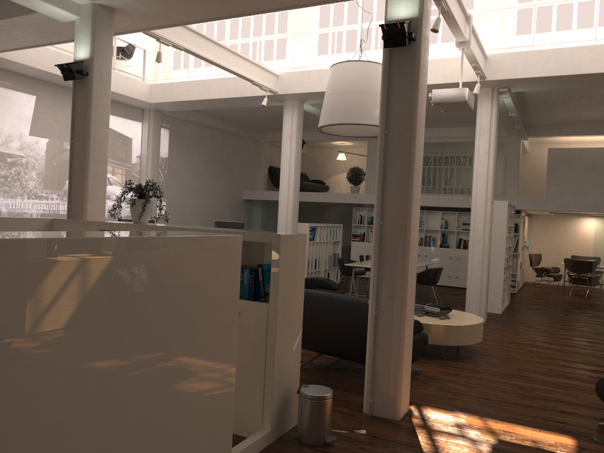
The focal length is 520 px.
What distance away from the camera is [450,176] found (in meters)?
17.9

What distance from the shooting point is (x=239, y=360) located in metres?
4.92

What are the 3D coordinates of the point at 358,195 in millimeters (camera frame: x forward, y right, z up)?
(18222, 1962, 1079)

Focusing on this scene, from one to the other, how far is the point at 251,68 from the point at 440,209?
9.06m

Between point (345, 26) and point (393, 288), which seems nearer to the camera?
point (393, 288)

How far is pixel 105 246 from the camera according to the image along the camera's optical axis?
9.62 ft

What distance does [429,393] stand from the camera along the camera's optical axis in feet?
21.0

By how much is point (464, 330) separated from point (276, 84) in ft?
24.5

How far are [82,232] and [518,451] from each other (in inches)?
169

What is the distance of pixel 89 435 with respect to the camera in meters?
2.90

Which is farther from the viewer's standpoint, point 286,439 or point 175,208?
point 175,208

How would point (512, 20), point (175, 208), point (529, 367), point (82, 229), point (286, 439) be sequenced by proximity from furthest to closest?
point (175, 208), point (512, 20), point (529, 367), point (82, 229), point (286, 439)

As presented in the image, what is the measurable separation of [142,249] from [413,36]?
361 cm

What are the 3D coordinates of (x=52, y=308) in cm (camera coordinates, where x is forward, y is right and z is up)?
(265, -126, -41)

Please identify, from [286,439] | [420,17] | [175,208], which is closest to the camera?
[286,439]

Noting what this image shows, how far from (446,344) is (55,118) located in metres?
10.6

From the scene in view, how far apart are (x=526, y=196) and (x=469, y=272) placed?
34.6 ft

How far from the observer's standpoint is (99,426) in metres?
2.97

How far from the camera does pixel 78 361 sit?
9.22ft

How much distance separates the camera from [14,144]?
11.9m

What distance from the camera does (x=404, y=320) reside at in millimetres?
5456

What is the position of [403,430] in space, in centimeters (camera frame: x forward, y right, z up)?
(522, 102, -204)

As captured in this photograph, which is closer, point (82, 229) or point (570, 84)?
point (82, 229)
